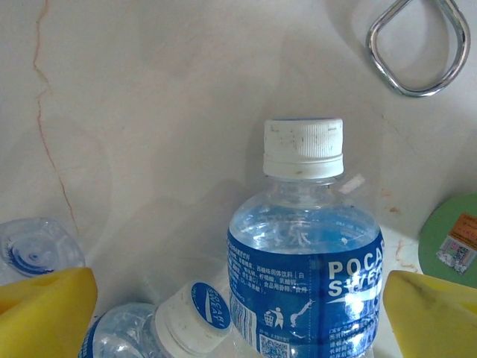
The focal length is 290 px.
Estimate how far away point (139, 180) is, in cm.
15.1
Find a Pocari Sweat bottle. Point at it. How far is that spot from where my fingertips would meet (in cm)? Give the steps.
Where the fingertips would meet: pixel (241, 283), depth ≈ 9.4 cm
Pocari Sweat bottle: pixel (302, 253), depth ≈ 9.9 cm
Forward = object depth − fingertip depth = 9.9 − 9.4 = 0.5 cm
Right of the fingertips ≈ 2.1 cm
Down from the fingertips ≈ -0.8 cm
Total distance = √(forward² + right² + down²) = √(0.5² + 2.1² + (-0.8)²) = 2.3 cm
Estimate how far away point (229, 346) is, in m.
0.17
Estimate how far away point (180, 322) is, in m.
0.14
